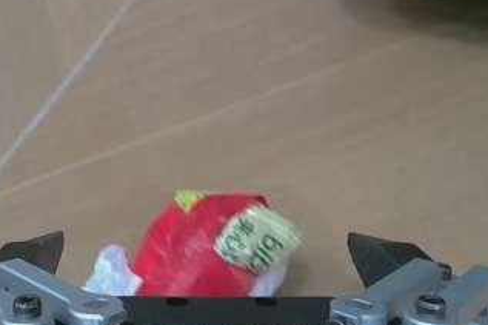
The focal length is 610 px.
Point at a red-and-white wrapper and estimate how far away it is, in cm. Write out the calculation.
Pixel: (200, 247)
Edges: (140, 243), (300, 243)
Span in pixels = 300 - 140 = 160 px
True span ≈ 6.0 cm
Distance from the camera = focal length × true span / span in pixels = 610 × 6.0 / 160 = 22.9 cm
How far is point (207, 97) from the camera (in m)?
0.343
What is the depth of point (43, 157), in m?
0.330
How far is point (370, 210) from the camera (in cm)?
27.4
